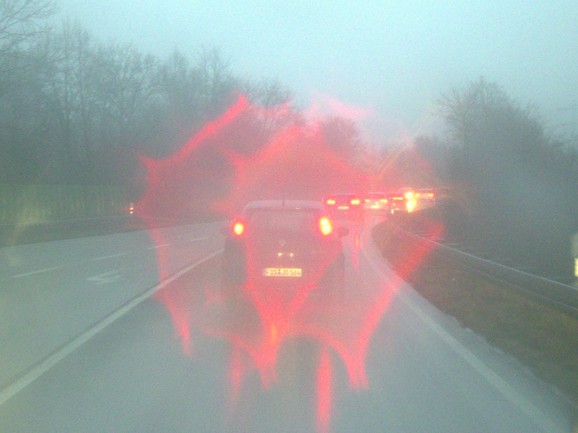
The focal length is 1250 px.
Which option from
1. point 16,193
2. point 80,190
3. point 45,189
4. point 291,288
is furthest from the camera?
point 80,190

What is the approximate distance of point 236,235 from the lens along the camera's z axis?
15299 millimetres

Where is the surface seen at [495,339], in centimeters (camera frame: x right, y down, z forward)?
(224, 132, 1359)

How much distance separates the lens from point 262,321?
15472 mm

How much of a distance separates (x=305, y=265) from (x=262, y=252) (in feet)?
1.82

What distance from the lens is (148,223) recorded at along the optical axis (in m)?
52.9

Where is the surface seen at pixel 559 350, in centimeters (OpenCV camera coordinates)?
(260, 128, 1205)

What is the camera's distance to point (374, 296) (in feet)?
50.8

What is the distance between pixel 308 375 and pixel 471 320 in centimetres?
213

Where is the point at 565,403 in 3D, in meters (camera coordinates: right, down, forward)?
(2.15, 1.45, 9.73)

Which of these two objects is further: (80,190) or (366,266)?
(80,190)

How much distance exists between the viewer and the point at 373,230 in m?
57.5

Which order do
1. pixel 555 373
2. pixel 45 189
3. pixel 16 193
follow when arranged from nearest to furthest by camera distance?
pixel 555 373 < pixel 16 193 < pixel 45 189

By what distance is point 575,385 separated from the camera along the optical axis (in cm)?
1011

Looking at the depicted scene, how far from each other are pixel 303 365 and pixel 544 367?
4.78m

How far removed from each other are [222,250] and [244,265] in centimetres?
33

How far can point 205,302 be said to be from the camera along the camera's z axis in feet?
49.9

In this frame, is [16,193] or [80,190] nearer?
[16,193]

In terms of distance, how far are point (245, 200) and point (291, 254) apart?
0.87 m

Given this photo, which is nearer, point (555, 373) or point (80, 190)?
point (555, 373)

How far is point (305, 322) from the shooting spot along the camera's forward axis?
15.5 m

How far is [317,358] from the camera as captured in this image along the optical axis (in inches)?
605

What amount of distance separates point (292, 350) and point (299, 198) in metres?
1.88
